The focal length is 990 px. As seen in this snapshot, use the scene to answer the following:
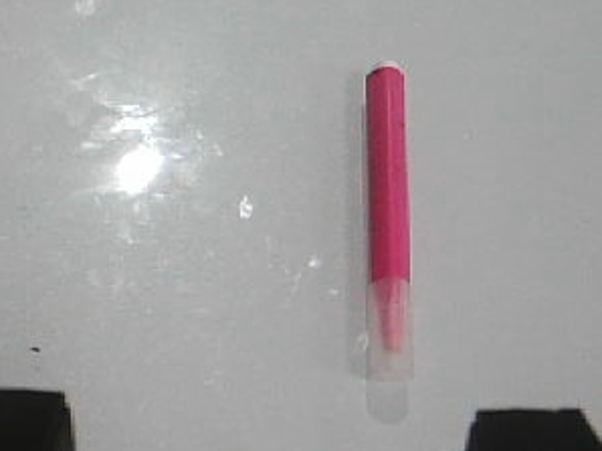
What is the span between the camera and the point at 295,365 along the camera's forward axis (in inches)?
13.87

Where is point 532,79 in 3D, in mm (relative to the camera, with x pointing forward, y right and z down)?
(426, 99, -62)

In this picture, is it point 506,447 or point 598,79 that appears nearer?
point 506,447

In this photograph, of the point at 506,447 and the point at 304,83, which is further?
the point at 304,83

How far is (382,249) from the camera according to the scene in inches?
14.37

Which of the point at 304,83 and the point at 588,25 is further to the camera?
the point at 588,25

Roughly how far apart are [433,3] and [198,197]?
14.3 centimetres

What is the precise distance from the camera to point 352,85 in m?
0.41

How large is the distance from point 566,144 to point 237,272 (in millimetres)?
151

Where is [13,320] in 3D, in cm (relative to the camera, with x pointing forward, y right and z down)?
(34.4, -10.0, 3.3)

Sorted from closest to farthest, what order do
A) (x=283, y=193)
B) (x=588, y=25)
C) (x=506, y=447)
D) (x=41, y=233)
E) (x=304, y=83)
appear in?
(x=506, y=447), (x=41, y=233), (x=283, y=193), (x=304, y=83), (x=588, y=25)

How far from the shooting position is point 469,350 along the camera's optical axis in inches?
14.37

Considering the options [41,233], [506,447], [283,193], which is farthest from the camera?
[283,193]

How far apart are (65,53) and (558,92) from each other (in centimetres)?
20.6

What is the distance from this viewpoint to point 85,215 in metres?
0.37

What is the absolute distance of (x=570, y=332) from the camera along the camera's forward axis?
37.5 cm

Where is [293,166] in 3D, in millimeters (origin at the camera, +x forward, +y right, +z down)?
(389, -3, -23)

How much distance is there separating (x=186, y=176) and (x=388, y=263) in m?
0.09

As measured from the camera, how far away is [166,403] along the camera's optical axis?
339mm

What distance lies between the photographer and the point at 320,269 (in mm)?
370

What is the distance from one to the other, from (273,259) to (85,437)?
9.4 centimetres

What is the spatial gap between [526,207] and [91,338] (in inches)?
6.98

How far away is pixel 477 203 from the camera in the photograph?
1.294 feet
